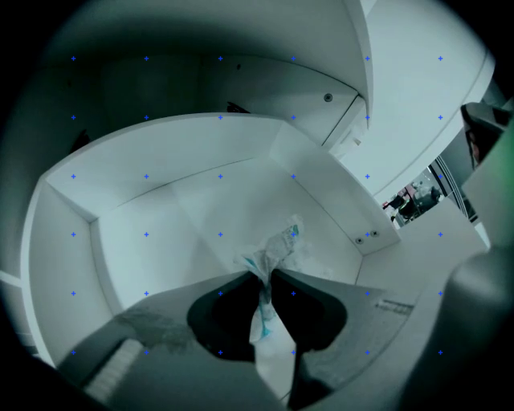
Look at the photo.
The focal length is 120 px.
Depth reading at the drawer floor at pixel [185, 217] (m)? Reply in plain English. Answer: Depth: 0.126 m.
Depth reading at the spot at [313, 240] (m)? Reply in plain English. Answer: Roughly 0.164 m from the viewpoint.
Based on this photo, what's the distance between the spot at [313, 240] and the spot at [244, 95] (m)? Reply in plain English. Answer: That's roughly 0.352 m.
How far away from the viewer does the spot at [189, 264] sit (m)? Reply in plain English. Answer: Looks like 0.103 m.
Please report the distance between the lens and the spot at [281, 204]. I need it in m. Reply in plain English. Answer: Around 0.182 m.
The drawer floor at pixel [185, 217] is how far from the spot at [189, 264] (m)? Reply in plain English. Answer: Close to 0.053 m.
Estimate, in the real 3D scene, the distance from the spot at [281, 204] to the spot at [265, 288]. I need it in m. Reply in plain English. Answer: Around 0.118 m.
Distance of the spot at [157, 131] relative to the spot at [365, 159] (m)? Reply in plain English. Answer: Best guess: 0.620 m.
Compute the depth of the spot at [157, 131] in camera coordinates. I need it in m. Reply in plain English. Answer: The depth is 0.085 m.
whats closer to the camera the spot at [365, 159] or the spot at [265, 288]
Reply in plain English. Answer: The nearer one is the spot at [265, 288].
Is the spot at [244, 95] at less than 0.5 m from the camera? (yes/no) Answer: yes
